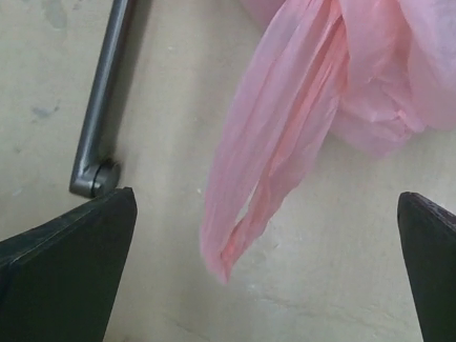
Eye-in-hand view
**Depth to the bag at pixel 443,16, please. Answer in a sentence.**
Measured from the camera, the bag at pixel 443,16 is 140 mm away.

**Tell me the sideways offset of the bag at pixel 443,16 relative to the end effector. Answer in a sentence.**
Compared with the fingertips, the bag at pixel 443,16 sits off to the side by 56 mm right.

